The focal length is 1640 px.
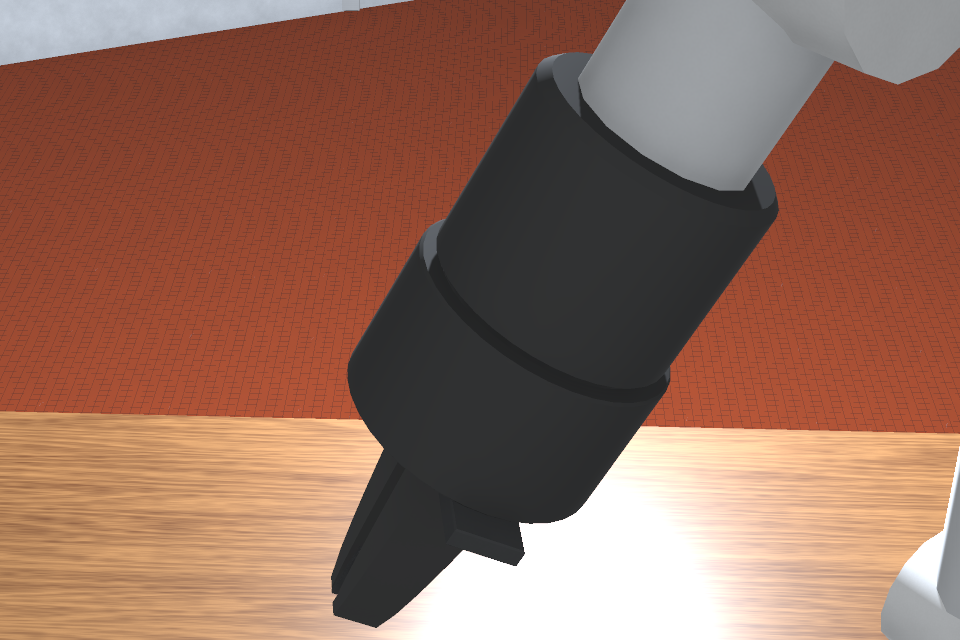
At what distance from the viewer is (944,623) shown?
0.84 m

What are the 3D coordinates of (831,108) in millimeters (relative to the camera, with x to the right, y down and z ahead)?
(750, -452, 3509)

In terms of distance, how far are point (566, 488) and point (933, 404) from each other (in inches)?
89.47

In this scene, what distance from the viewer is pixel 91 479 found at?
1.16 meters

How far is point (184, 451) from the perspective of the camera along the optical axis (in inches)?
46.85

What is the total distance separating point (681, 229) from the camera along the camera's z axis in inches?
15.95

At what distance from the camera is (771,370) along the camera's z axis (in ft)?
8.81

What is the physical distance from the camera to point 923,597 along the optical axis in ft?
2.79

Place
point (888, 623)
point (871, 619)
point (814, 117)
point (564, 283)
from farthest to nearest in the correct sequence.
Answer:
point (814, 117)
point (871, 619)
point (888, 623)
point (564, 283)

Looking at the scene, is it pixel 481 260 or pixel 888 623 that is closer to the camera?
pixel 481 260

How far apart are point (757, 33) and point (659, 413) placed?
2.21 metres

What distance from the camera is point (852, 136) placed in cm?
340.0

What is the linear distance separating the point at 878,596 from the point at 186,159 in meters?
2.41

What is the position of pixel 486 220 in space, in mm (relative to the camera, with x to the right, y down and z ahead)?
(2, -26, 426)

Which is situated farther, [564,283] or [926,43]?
[564,283]

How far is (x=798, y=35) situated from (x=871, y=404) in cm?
229.9

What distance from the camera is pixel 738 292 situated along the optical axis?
2.88 m

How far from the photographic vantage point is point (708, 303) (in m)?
0.43

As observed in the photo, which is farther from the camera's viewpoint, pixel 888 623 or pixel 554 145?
pixel 888 623

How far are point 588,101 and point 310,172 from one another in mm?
2850

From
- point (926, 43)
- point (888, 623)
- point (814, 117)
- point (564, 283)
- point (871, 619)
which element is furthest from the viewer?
point (814, 117)

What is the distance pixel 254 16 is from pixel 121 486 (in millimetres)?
2807

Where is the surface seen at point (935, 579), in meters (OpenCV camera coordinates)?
(0.236, 0.134, 0.850)
